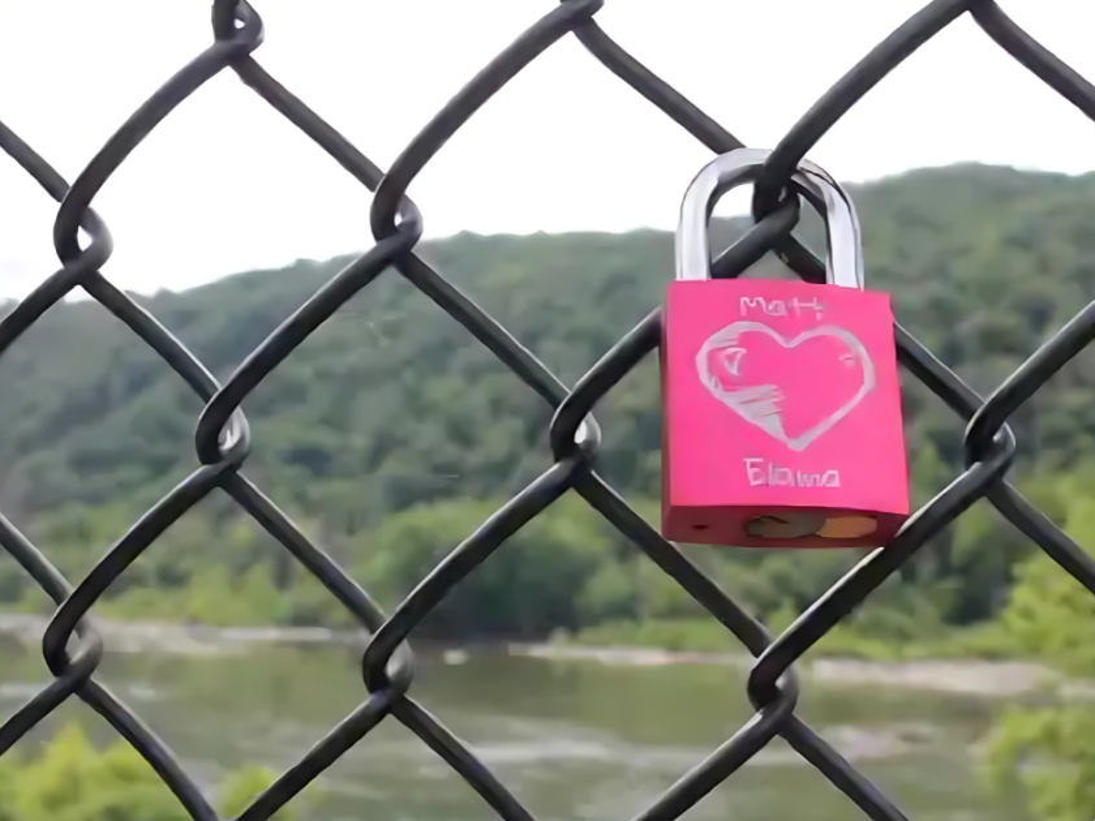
- Determine whether the pink padlock is positioned farther from the camera than point x=7, y=607. (yes/no)
- no
- Of point x=270, y=596 and the silver shackle @ x=744, y=173, which is a longer way from the camera?
- point x=270, y=596
- What's the range from the camera to point x=831, y=433?
- 247 mm
- Point x=228, y=438 is how far from the camera?
- 302 mm
- Not the pixel distance, the real one: how far is the silver shackle @ x=744, y=173 from the pink padlock @ x=778, y=390?
- 41 mm
